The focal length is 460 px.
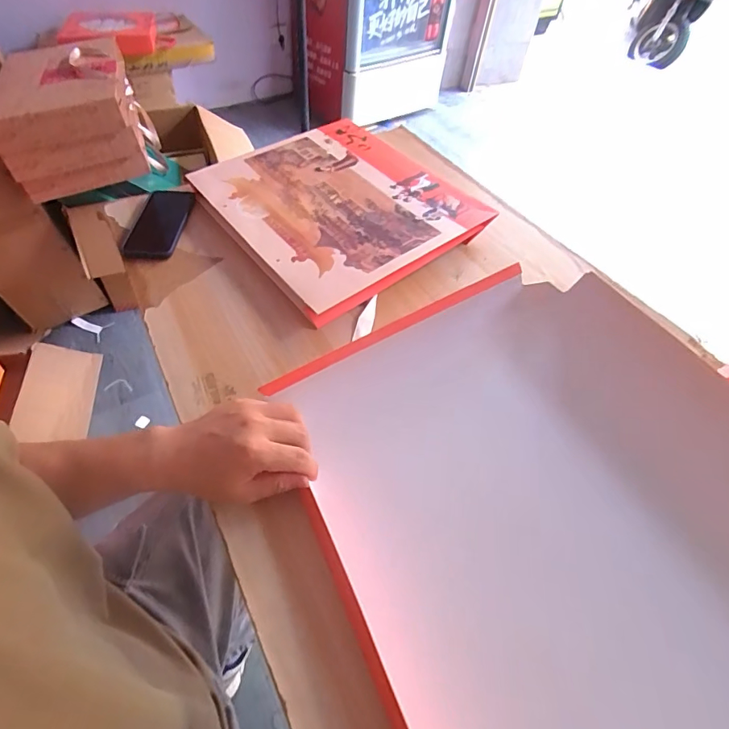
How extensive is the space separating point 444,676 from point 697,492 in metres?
0.273

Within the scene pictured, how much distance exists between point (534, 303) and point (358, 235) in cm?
26.7

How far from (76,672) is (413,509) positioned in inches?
13.39

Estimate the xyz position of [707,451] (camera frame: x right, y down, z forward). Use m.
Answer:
(0.296, 0.070, 0.451)

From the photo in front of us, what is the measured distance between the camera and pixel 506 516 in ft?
1.698

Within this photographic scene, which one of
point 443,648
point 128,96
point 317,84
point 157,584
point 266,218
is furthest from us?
point 317,84

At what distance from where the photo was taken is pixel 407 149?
902mm

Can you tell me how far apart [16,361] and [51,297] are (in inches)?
8.63

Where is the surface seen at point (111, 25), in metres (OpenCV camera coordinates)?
(-1.064, -1.427, 1.659)

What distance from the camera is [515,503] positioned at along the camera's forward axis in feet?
1.699

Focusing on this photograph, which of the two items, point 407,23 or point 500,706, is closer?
point 500,706

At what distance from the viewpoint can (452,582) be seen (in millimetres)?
501

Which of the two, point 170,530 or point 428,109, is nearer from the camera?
point 170,530

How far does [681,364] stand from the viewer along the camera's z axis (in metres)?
0.467

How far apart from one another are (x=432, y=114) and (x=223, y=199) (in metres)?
2.218

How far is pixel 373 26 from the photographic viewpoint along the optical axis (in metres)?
1.923

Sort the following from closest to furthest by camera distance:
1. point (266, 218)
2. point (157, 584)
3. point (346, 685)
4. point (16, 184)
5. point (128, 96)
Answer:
point (346, 685)
point (157, 584)
point (266, 218)
point (16, 184)
point (128, 96)

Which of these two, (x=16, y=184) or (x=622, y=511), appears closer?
(x=622, y=511)

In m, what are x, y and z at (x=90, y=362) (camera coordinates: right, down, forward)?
(-0.873, -0.009, 1.388)

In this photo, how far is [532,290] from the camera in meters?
0.546

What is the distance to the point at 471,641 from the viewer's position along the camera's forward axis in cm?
47.0

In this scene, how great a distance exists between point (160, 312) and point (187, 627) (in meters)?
0.384

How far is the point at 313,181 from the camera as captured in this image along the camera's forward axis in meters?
0.742
